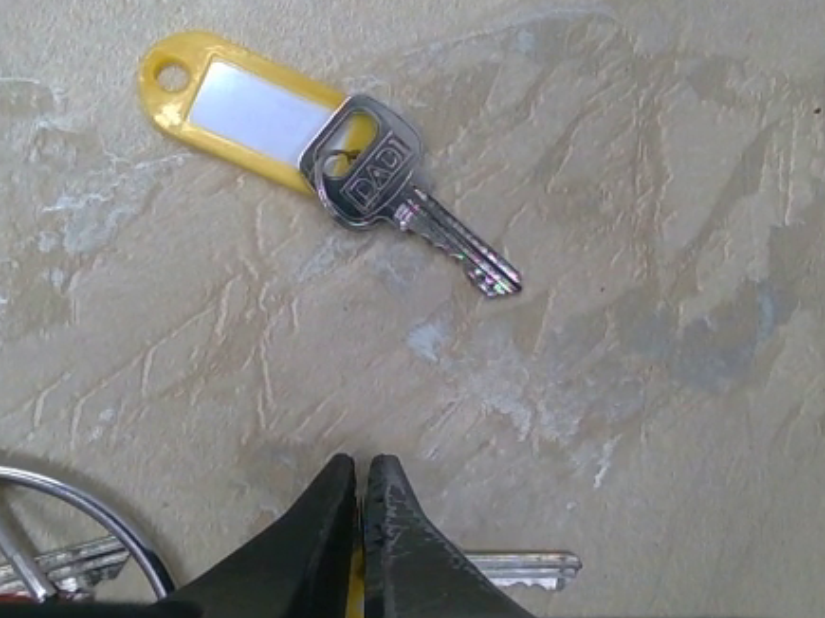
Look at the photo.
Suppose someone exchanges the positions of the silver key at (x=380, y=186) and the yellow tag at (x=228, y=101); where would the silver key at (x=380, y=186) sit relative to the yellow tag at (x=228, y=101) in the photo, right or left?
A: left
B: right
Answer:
A: left
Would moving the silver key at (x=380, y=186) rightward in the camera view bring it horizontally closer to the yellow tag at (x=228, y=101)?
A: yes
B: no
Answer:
B: no
